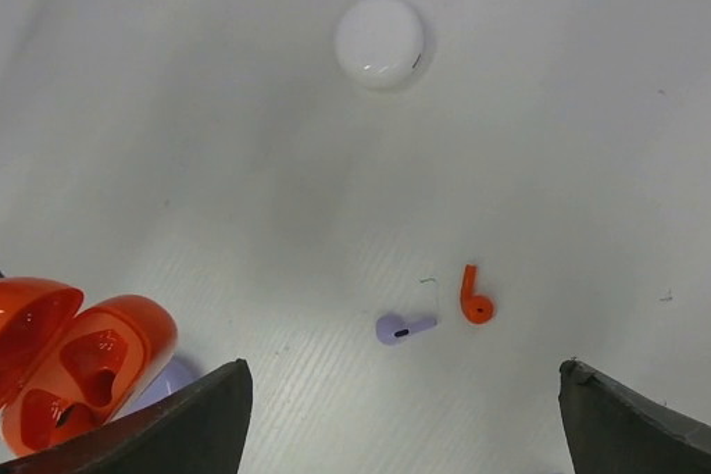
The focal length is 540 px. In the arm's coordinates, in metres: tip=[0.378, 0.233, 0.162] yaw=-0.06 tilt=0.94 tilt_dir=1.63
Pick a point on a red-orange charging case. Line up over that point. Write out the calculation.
Red-orange charging case: at (60, 367)
Where the gripper would land: (450, 353)
Offset right in the image ~ -0.075 m
Offset up in the image ~ 0.002 m
Image right, in the arm's axes = (cos(yaw), sin(yaw)) = (cos(-0.06), sin(-0.06)) = (0.998, -0.060)
Image up, in the arm's axes = (-sin(yaw), cos(yaw)) = (0.060, 0.998)
Move = offset right * image right + offset up * image up = -0.075 * (0.998, -0.060) + 0.002 * (0.060, 0.998) = (-0.075, 0.006) m
New position = tip + move = (0.378, 0.233) + (-0.075, 0.006) = (0.303, 0.239) m
Distance to move = sqrt((-0.075)**2 + 0.006**2) = 0.075 m
Lined up to begin with (within 0.02 m)? 0.075 >= 0.02, so no
